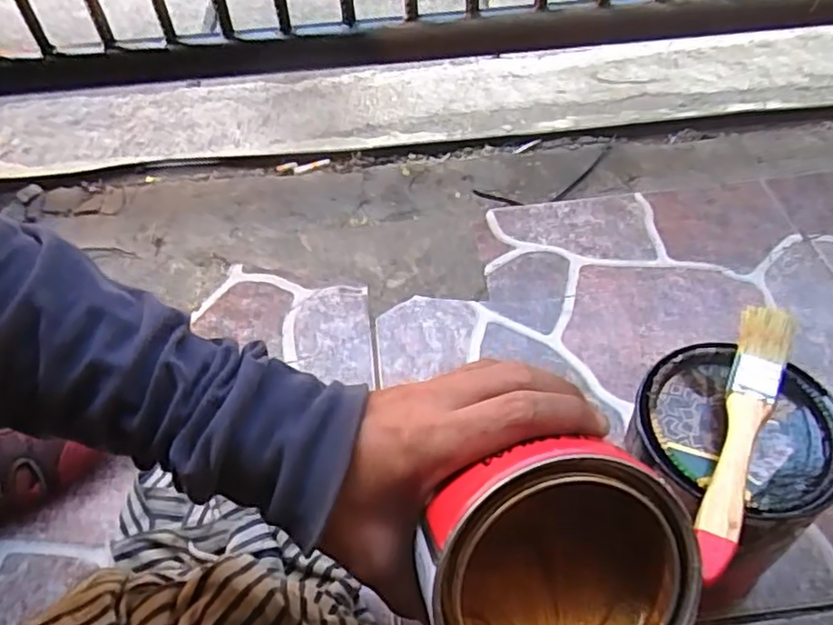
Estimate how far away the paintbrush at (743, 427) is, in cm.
31.8
